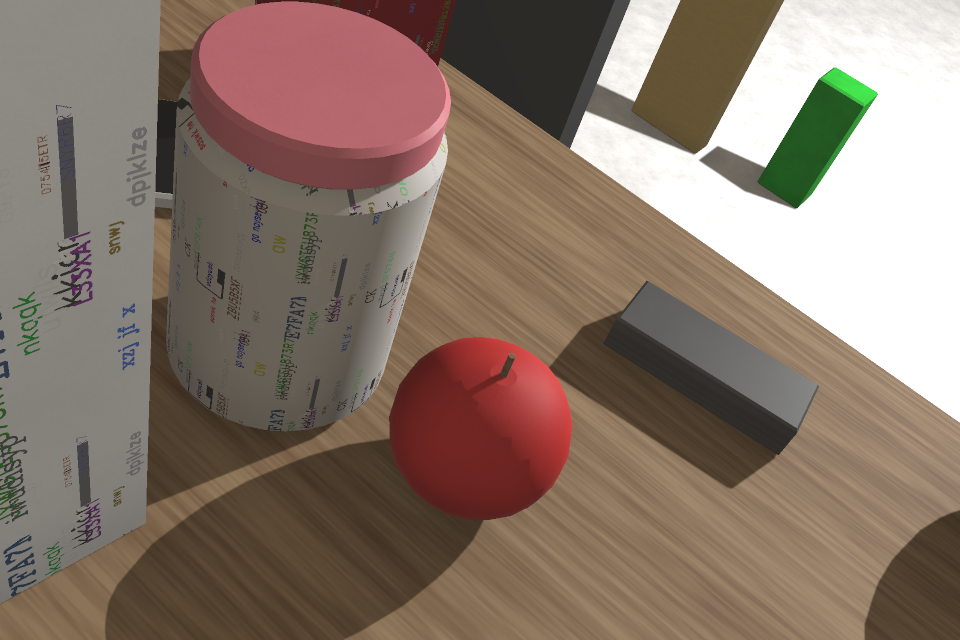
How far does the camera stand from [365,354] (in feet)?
1.108

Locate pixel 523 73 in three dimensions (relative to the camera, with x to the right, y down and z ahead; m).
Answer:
(0.069, -0.392, 1.543)

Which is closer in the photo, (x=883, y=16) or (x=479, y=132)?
(x=479, y=132)

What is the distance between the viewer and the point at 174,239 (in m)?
0.315

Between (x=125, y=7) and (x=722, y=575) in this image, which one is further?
(x=722, y=575)

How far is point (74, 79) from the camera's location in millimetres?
182

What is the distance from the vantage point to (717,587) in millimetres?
361

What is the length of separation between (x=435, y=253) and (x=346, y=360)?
0.123 meters

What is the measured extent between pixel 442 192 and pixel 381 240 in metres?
0.185

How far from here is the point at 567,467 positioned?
38.0cm

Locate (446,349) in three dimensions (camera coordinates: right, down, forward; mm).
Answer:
(-12, 10, 334)

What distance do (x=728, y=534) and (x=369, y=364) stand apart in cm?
15.6

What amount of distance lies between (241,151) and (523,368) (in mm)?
119

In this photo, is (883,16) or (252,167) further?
(883,16)

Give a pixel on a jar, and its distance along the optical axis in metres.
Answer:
[298, 209], 0.274 metres

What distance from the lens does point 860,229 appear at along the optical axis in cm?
196.4

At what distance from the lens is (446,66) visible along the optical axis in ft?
1.807

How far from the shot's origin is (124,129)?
0.199m
